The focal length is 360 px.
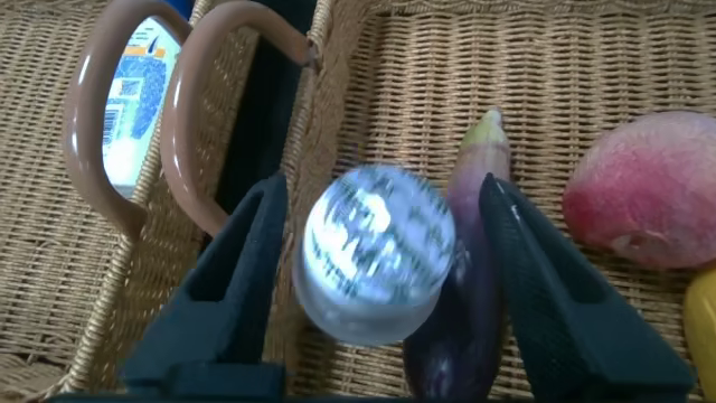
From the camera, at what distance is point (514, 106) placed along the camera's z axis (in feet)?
0.771

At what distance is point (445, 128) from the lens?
0.239m

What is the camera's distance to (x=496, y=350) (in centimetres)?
16.3

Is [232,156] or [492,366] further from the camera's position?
[232,156]

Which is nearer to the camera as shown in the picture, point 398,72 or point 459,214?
point 459,214

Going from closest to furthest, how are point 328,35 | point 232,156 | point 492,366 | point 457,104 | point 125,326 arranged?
point 492,366 → point 125,326 → point 328,35 → point 457,104 → point 232,156

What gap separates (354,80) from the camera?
259mm

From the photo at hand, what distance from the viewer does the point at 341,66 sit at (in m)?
0.236

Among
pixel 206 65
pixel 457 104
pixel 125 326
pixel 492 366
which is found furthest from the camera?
pixel 457 104

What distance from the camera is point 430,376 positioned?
0.160 metres

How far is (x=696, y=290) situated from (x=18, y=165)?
0.453 metres

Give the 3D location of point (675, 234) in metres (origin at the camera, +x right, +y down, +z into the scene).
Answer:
(0.131, 0.012, 0.147)

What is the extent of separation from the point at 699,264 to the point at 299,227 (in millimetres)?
187

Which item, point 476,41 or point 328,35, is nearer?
point 328,35

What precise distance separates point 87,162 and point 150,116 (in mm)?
113

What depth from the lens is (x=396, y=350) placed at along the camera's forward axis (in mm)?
201

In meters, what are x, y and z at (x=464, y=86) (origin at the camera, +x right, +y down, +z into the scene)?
(0.074, -0.080, 0.245)

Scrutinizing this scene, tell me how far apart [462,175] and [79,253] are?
26.9 cm

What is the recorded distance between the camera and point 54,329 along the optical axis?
24.4 cm

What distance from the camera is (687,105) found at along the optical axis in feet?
0.718

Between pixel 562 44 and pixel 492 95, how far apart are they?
6.1cm

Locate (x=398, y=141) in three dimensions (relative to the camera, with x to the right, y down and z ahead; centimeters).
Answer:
(2.9, -4.2, 24.1)

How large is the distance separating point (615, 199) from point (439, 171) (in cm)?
9.8
